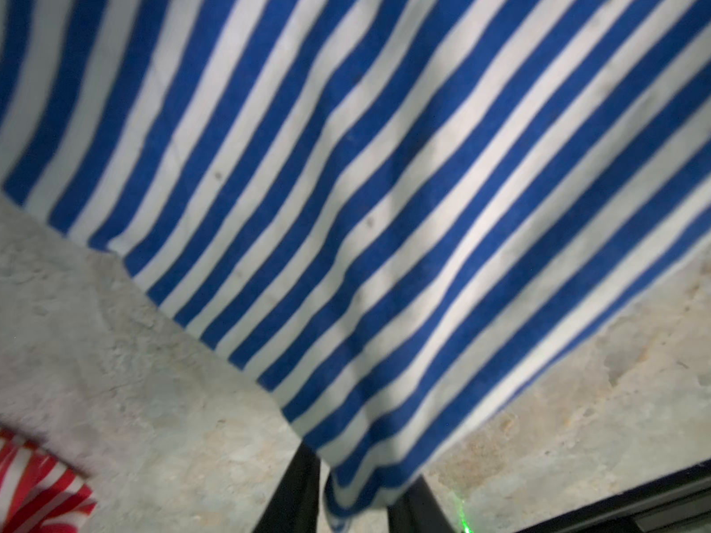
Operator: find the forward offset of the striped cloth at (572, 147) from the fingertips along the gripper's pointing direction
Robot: 0.3 inches
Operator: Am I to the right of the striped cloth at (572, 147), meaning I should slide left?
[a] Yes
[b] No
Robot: [b] No
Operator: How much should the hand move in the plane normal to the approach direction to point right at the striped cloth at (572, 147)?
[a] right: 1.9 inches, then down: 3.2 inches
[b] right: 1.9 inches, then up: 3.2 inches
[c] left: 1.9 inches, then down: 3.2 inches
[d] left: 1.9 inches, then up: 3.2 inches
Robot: [b] right: 1.9 inches, then up: 3.2 inches
